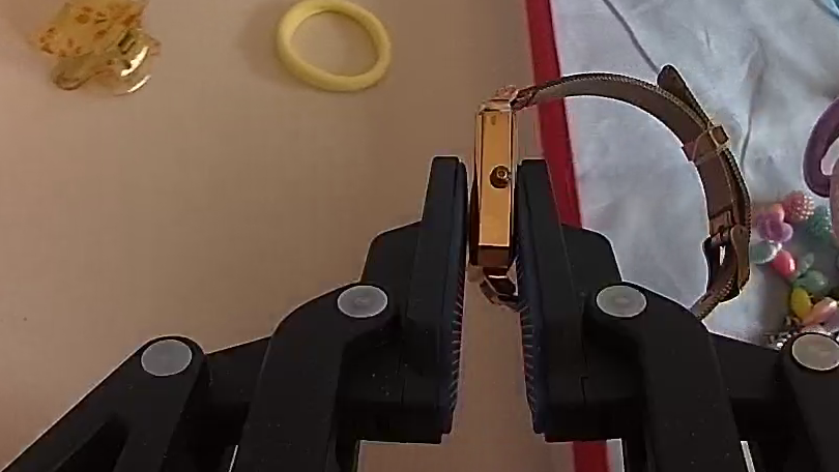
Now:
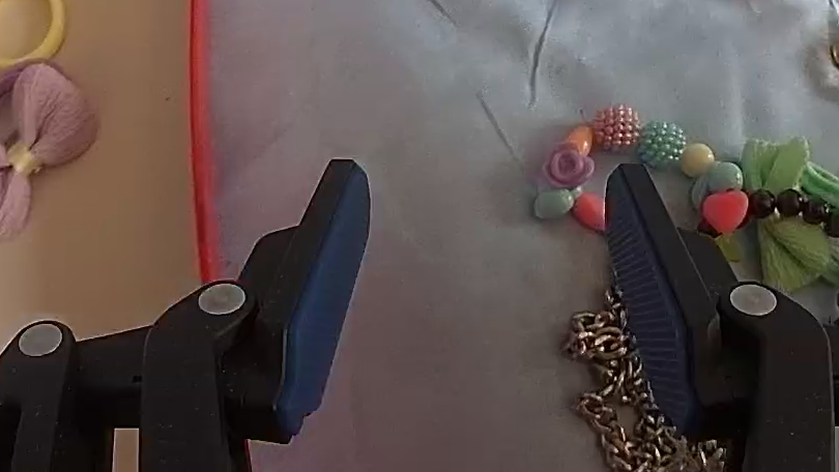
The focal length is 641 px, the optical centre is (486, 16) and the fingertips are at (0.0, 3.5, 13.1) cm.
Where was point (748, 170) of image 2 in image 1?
out of view
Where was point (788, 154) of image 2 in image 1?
out of view
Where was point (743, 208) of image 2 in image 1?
out of view
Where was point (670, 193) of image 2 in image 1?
[822, 256]
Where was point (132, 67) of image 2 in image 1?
[453, 111]
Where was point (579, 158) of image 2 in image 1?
[781, 223]
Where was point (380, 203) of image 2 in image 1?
[648, 246]
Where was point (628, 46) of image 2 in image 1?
[797, 150]
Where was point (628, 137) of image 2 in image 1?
[805, 214]
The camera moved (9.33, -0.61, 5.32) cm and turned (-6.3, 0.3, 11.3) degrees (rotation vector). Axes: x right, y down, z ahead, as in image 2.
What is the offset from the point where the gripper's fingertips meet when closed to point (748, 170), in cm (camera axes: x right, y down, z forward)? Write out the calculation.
In image 1: out of view, so can't triangulate
Depth ≈ 16.6 cm
Right of the camera ≈ 7.4 cm
Down from the camera ≈ 4.3 cm
Offset = (right, down, depth) - fingertips = (7.4, 4.3, 16.6) - (0.0, 3.5, 13.1) = (7.4, 0.8, 3.5) cm
If I closed now, would that point be between the fingertips? no
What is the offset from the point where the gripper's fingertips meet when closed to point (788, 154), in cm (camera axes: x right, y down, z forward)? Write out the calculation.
In image 1: out of view, so can't triangulate
Depth ≈ 15.9 cm
Right of the camera ≈ 8.3 cm
Down from the camera ≈ 3.8 cm
Offset = (right, down, depth) - fingertips = (8.3, 3.8, 15.9) - (0.0, 3.5, 13.1) = (8.3, 0.3, 2.8) cm
If I closed now, would that point be between the fingertips? no
